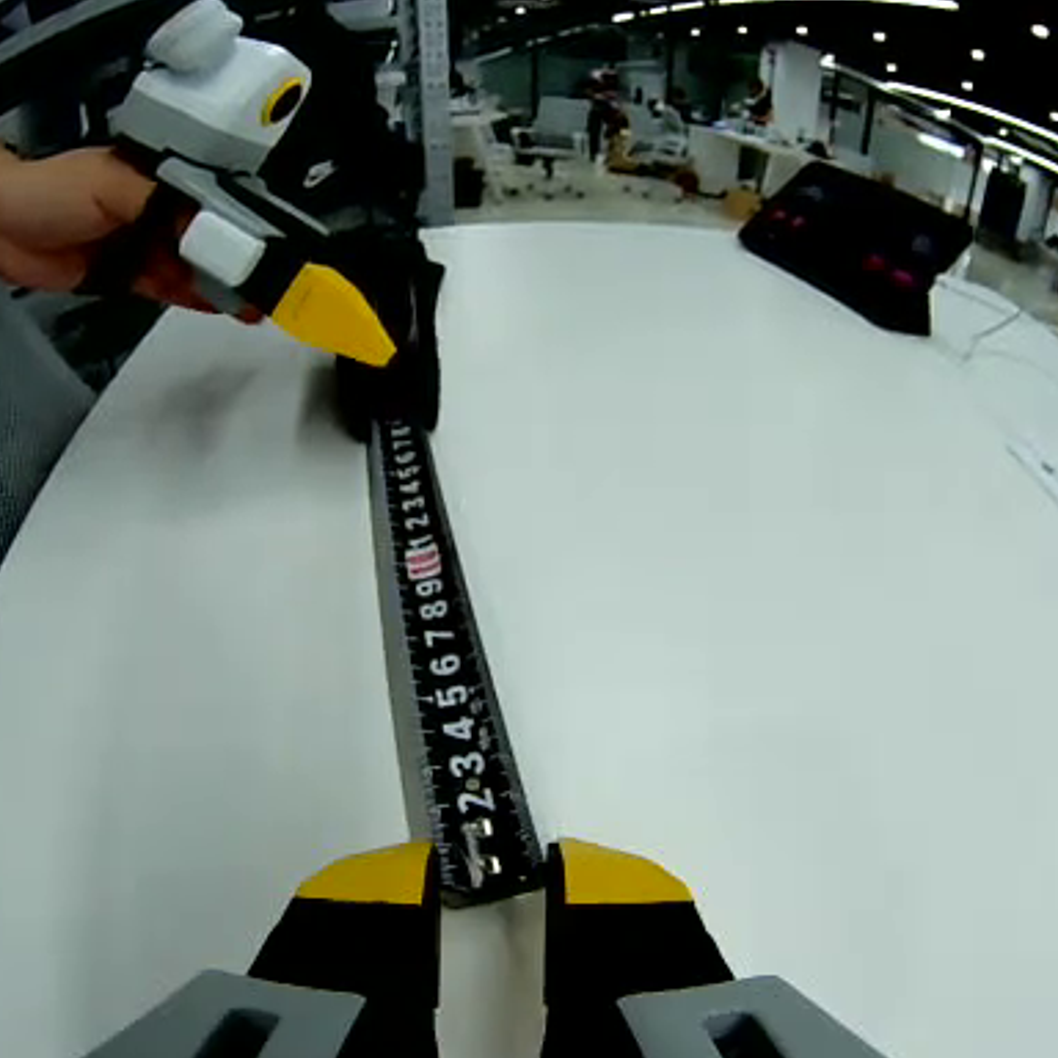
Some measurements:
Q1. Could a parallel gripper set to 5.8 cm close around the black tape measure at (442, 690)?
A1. Yes

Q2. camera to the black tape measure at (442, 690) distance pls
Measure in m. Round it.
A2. 0.16 m

